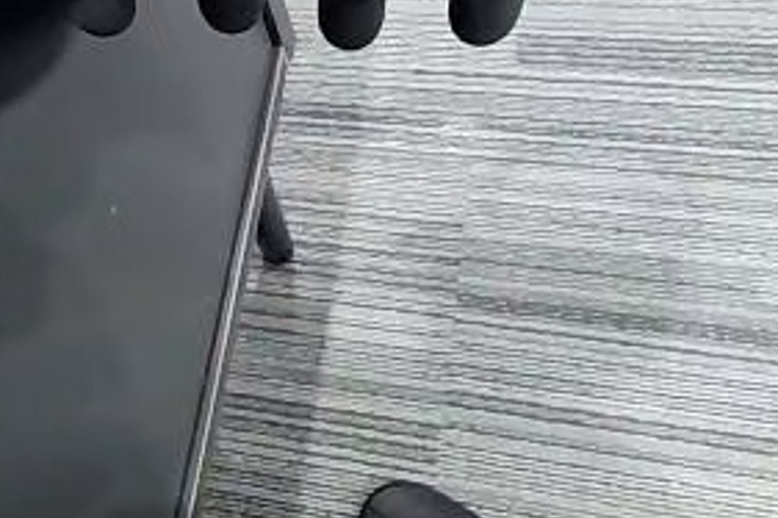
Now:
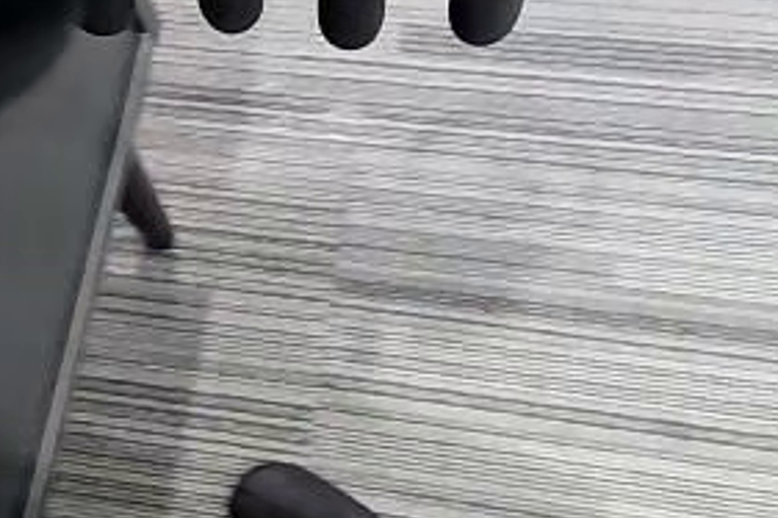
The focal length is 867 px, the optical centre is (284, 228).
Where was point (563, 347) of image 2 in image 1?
[705, 367]
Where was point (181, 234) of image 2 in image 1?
[299, 248]
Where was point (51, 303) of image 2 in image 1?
[199, 312]
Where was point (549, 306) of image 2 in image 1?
[688, 323]
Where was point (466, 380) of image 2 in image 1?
[601, 401]
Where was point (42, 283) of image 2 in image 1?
[193, 292]
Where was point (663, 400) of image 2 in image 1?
out of view
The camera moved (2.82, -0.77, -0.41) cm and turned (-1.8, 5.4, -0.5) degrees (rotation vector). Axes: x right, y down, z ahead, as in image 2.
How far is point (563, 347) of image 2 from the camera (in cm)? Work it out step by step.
In image 1: (705, 367)
Lens distortion: small
Without the rotation = (705, 367) rotated by (1.8, -5.4, 0.5) degrees = (606, 337)
Shift in x = 606 - 563 = 43 px
Pixels from centre = 606 - 284 = 322 px
Depth = (focal length * move right - pixels from centre * move ahead) / shift = (867 * 2.82 - 322 * (-0.41)) / 43 = (2444.94 - (-132.02)) / 43 = 2576.96 / 43 = 59.9 cm
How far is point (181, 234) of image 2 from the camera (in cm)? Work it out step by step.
In image 1: (299, 248)
Lens distortion: small
Without the rotation = (299, 248) rotated by (1.8, -5.4, 0.5) degrees = (217, 221)
Shift in x = 217 - 181 = 36 px
Pixels from centre = 217 - 284 = -67 px
Depth = (focal length * move right - pixels from centre * move ahead) / shift = (867 * 2.82 - (-67) * (-0.41)) / 36 = (2444.94 - 27.47) / 36 = 2417.47 / 36 = 67.2 cm
